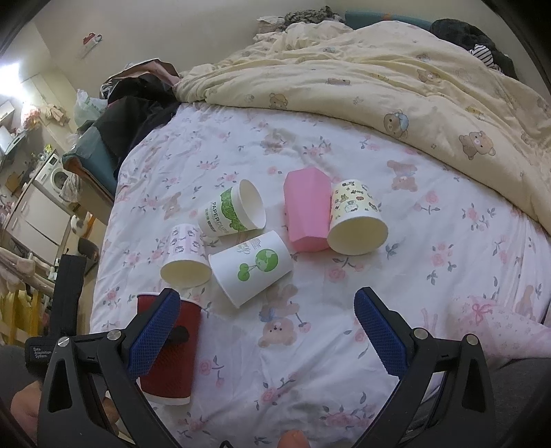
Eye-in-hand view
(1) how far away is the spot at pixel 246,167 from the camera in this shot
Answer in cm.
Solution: Roughly 40.2 centimeters.
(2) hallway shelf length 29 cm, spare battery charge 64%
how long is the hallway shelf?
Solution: The hallway shelf is 29 cm long.
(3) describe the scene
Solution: Several cylinder-shaped containers, mostly white with green or yellow markings plus a pink one and a red one, are on a bear-print sheet. A cream bear-print cover is bunched up behind them, and the room at the left is cluttered. Two dark gripper fingers with blue-grey pads reach in from the bottom.
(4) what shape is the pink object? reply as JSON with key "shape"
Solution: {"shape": "cylinder"}
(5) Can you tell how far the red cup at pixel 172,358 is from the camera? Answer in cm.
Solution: I'd estimate 18.1 centimeters.
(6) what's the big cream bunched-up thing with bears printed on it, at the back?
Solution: a duvet or blanket
